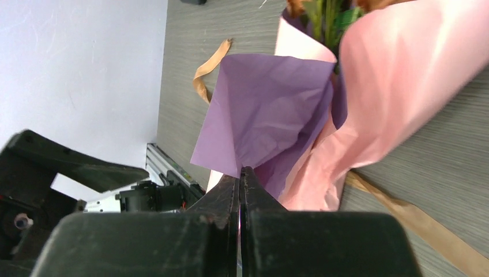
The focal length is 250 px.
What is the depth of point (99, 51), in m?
0.696
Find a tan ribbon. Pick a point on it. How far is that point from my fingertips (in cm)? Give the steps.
Where the fingertips would meet: at (240, 167), depth ≈ 14.9 cm
Tan ribbon: at (467, 259), depth ≈ 20.7 cm
Ahead = object depth - fingertip depth = 20.7 - 14.9 = 5.8 cm
Right of the fingertips ≈ 18.9 cm
Down from the fingertips ≈ 8.4 cm
Straight-line distance = √(ahead² + right² + down²) = √(5.8² + 18.9² + 8.4²) = 21.5 cm
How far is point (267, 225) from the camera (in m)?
0.033
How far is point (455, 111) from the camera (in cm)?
21.0
